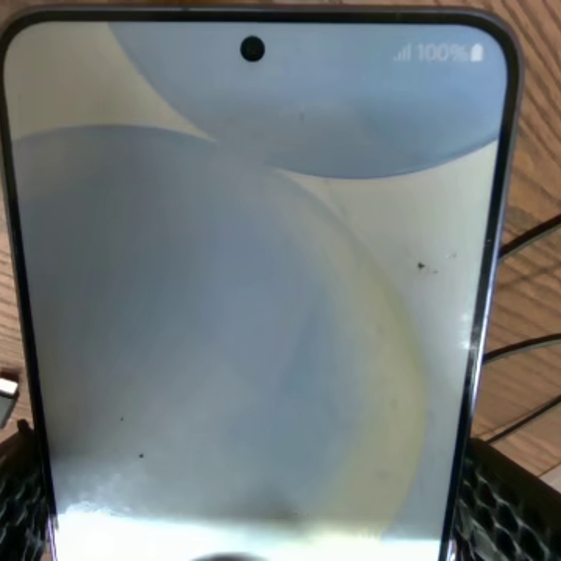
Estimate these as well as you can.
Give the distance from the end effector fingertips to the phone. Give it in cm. approx. 3.6 cm
